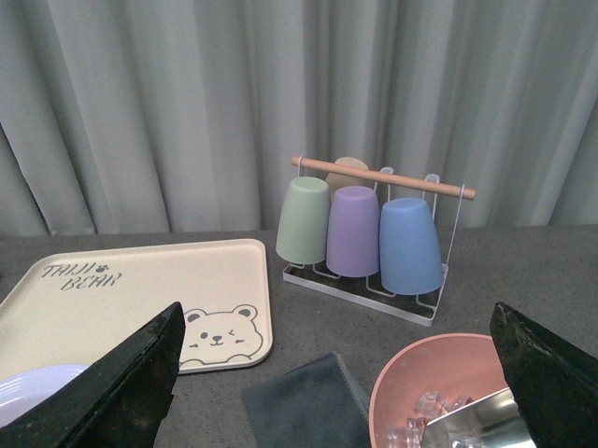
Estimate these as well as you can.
[request] In the end effector's frame, where vertically is the plate at (25, 389) compared with the gripper's line of pointing? (in millimeters) Answer in a sentence.
[reply] In the wrist view, the vertical jog that puts the tool tip in line with the plate at (25, 389) is 268 millimeters down.
[request] how far are the fingertips from the pink bowl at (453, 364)? (in millimeters) Answer in a sentence.
[reply] Measured from the fingertips, the pink bowl is 321 millimeters away.
[request] remaining gripper advance to the plate at (25, 389)? (in millimeters) Answer in a sentence.
[reply] For the fingertips to be even with the plate at (25, 389), the arm must advance 171 millimeters.
[request] Tell me if the plate at (25, 389) is further right than the fingers.
[reply] nope
